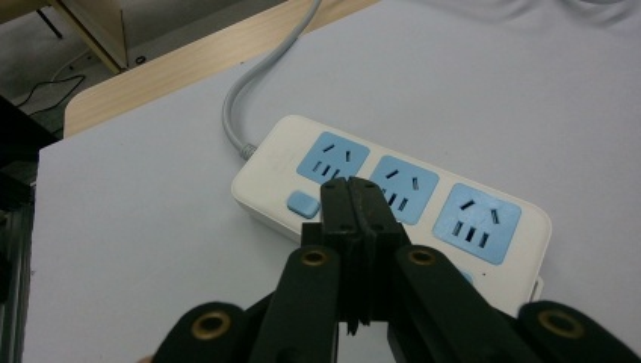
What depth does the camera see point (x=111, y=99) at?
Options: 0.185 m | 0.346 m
0.346 m
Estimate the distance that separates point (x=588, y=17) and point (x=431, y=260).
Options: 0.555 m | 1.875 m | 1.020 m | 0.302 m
0.302 m
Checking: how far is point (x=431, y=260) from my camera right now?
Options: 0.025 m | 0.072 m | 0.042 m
0.072 m
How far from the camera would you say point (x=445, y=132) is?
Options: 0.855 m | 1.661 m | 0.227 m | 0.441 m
0.227 m
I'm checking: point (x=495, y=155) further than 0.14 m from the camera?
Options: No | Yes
Yes
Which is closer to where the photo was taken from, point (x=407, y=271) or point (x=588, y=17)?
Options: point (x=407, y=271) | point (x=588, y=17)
point (x=407, y=271)
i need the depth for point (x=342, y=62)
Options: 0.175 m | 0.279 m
0.279 m
